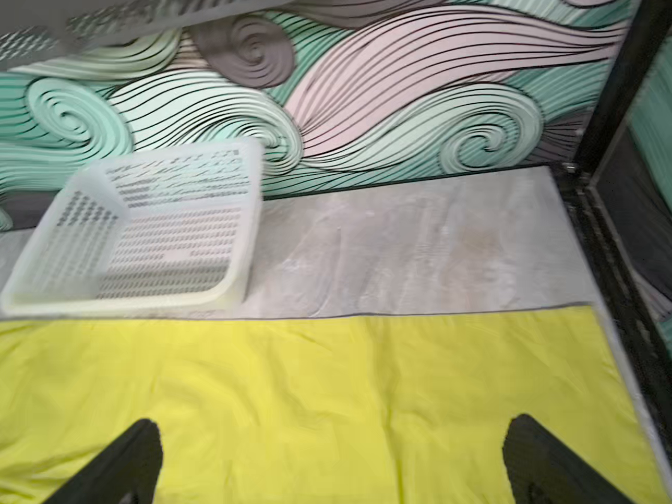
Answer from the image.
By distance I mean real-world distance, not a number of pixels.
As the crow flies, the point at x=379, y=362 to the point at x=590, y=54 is 43.0 centimetres.
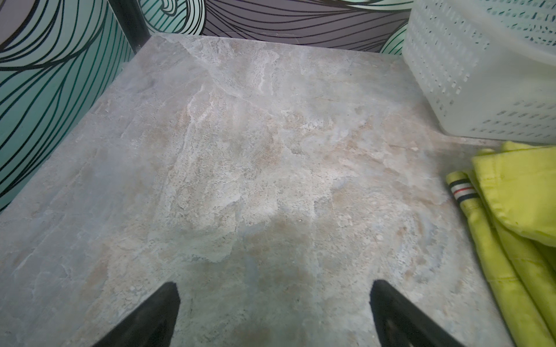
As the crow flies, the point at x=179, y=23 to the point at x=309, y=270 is 42.8 centimetres.
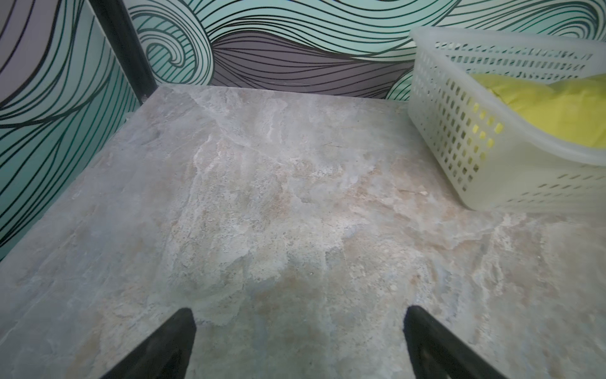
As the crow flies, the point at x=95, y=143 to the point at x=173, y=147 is 13.5 centimetres.
